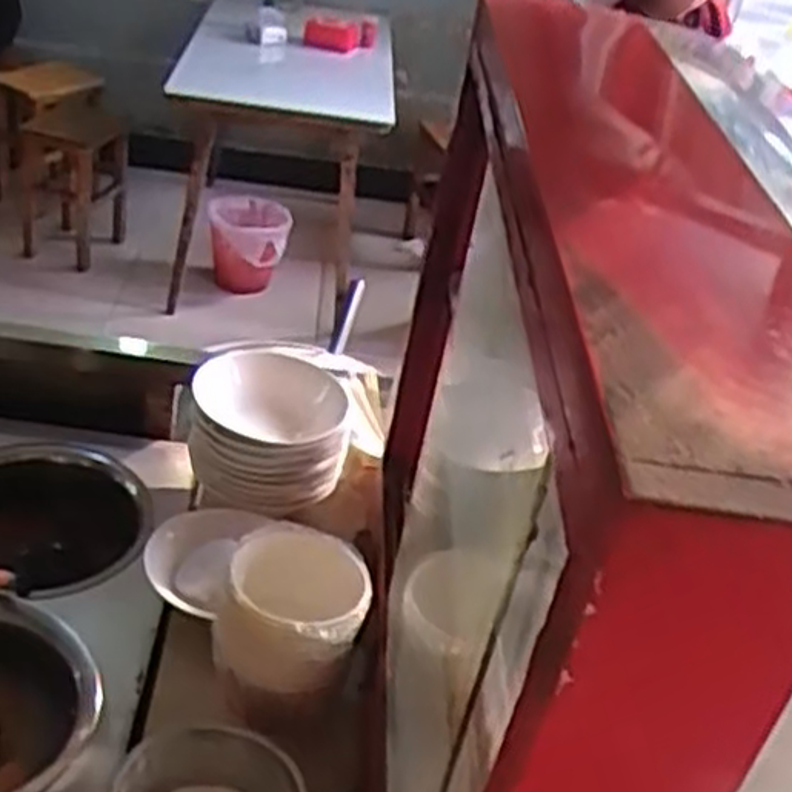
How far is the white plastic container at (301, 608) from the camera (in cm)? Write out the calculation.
Endpoints: (315, 529), (267, 692)
Actual size ~ 15.4 cm
Size in the image = sqrt((315 - 267)**2 + (692 - 529)**2) = 170 px
Focal length ~ 1080 px
Distance = focal length * actual size / size in the image = 1080 * 15.4 / 170 = 97.8 cm
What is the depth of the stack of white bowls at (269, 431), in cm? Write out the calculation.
Endpoints: (266, 347), (267, 516)
Actual size ~ 18.9 cm
Size in the image = sqrt((267 - 266)**2 + (516 - 347)**2) = 169 px
Distance = focal length * actual size / size in the image = 1080 * 18.9 / 169 = 120.8 cm
